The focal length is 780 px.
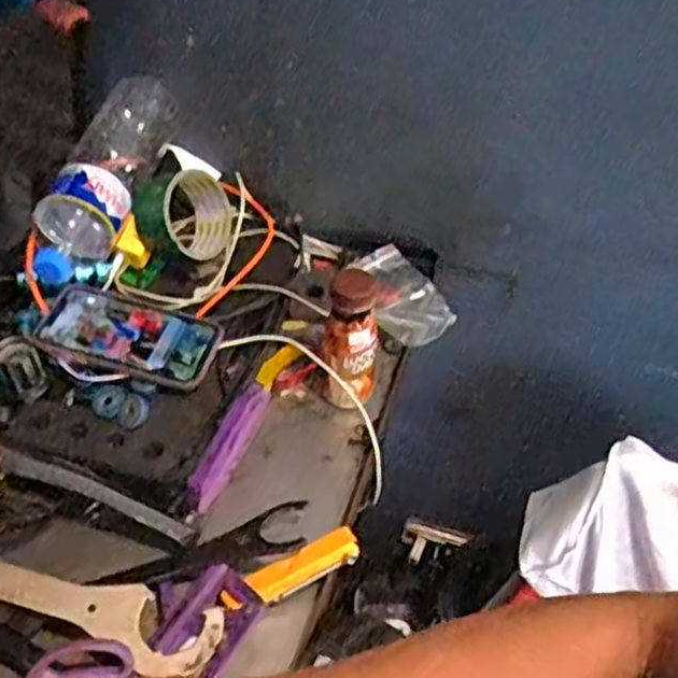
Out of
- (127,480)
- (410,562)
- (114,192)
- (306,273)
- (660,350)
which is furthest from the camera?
(410,562)

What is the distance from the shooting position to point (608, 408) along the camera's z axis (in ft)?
3.325

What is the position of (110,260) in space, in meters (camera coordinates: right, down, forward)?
(-0.226, -0.077, 0.776)

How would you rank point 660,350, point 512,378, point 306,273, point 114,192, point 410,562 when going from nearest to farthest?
1. point 114,192
2. point 306,273
3. point 660,350
4. point 512,378
5. point 410,562

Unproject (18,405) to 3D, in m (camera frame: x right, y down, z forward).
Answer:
(-0.274, 0.057, 0.670)

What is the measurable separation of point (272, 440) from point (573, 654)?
39.5 cm

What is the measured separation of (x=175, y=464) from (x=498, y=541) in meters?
0.744

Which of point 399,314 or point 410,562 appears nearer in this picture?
point 399,314

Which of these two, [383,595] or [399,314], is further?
[383,595]

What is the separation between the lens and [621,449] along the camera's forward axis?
2.666 ft

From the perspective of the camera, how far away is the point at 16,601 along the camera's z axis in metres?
0.557

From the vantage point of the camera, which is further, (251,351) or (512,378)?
(512,378)

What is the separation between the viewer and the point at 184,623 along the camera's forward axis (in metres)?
0.581

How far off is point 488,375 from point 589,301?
21.6 cm

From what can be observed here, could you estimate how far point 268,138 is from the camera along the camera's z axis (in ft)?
2.790

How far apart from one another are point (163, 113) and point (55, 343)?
32.4 cm

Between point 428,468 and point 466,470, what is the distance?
5.8 centimetres

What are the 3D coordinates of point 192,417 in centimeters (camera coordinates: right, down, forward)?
(-12.4, 6.6, 66.2)

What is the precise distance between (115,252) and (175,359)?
162 mm

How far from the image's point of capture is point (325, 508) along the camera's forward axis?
693mm

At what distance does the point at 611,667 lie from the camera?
0.376 meters

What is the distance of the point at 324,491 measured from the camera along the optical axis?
0.706m

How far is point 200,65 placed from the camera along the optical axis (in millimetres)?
811
